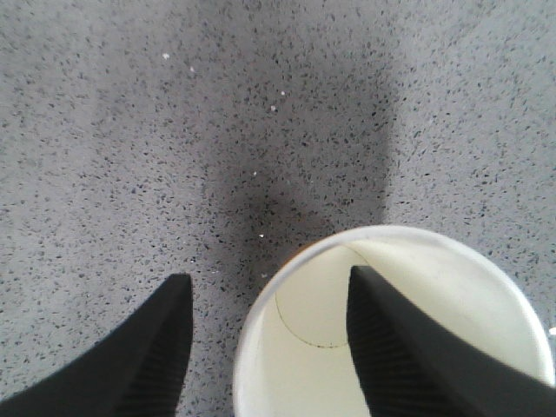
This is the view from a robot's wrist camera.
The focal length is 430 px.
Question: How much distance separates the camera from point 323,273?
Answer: The depth is 241 mm.

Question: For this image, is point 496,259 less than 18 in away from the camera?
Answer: Yep.

